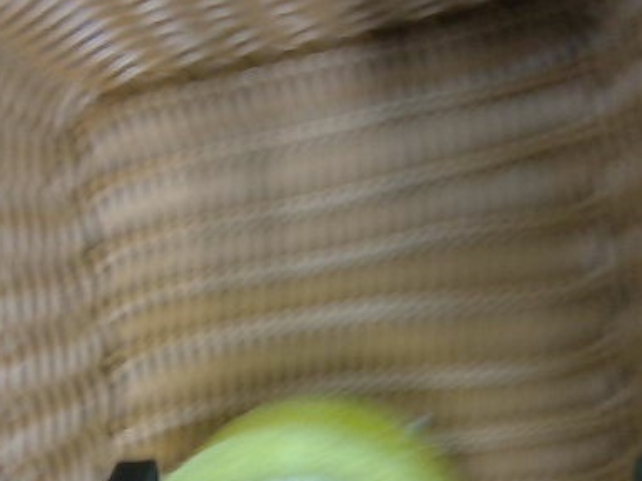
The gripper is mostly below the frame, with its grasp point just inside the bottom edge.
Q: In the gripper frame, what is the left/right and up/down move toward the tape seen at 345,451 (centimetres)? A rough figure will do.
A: It's 1 cm left and 2 cm down in the gripper's frame.
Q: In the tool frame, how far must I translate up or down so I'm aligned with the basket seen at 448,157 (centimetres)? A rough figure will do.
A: Move 6 cm up.
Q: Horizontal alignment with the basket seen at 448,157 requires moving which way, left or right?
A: For the basket seen at 448,157, it's right.
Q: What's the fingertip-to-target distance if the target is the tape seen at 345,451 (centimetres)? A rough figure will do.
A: The tape seen at 345,451 is 6 cm away.
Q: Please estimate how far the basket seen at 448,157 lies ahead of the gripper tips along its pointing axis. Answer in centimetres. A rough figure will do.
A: Estimated 11 cm.
